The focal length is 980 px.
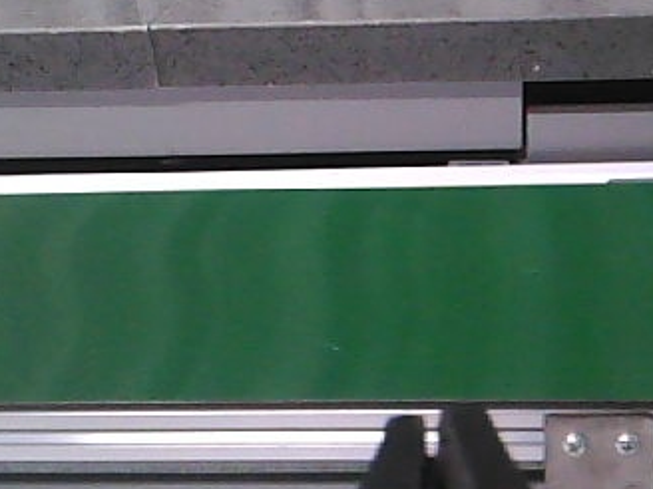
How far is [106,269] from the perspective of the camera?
1.283 feet

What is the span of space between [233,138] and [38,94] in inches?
4.78

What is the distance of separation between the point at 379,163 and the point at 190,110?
0.123 meters

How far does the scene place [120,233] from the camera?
1.360ft

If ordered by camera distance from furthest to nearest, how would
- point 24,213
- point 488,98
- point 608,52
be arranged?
point 488,98, point 608,52, point 24,213

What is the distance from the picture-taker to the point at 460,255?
37.3cm

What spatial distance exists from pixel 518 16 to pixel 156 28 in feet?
0.698

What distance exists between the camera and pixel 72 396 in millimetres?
321

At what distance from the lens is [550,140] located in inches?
23.79

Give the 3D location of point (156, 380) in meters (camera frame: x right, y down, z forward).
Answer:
(-0.054, 0.044, 0.324)

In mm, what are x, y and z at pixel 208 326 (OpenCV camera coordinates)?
(-41, 29, 347)

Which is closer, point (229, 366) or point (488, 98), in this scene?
point (229, 366)

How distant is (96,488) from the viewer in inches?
15.33

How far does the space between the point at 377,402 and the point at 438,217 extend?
118 millimetres

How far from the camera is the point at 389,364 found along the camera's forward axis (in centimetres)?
31.8

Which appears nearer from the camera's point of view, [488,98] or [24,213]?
[24,213]

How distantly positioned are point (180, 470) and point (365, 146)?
1.091 feet

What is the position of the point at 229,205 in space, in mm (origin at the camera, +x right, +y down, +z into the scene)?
(-41, -17, 429)

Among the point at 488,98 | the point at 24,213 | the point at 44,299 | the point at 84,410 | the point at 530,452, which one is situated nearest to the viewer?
the point at 530,452

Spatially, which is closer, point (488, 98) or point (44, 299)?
point (44, 299)

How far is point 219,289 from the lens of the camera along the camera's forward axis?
36.9cm

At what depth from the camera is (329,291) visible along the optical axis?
36.0cm

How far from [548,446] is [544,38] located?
32.0cm
